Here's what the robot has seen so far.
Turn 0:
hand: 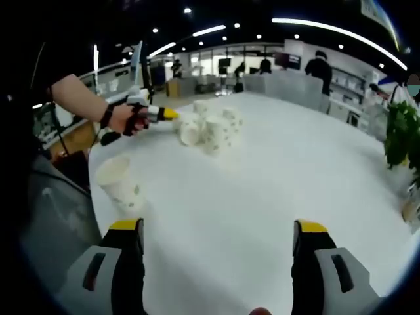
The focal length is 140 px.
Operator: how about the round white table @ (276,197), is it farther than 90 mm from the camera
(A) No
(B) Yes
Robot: B
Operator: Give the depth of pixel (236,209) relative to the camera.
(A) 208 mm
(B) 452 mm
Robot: A
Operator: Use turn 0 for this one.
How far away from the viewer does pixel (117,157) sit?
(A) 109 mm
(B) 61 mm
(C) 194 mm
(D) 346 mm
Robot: C
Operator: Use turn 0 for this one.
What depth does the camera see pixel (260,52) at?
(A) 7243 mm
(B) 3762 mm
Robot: B
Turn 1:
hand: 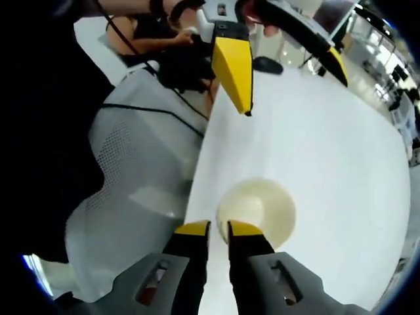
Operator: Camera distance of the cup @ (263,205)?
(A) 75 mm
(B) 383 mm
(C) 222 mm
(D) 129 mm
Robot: D
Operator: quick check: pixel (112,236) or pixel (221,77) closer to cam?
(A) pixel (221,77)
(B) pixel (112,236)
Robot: A
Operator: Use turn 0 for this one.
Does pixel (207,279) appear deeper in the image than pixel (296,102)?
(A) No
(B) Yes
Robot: A
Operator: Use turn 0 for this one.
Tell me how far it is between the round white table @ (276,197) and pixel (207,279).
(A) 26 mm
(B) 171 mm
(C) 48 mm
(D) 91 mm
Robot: B
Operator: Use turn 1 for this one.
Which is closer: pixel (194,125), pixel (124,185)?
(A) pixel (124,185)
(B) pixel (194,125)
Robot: A
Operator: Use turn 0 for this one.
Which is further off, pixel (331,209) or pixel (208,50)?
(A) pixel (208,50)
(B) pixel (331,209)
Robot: A
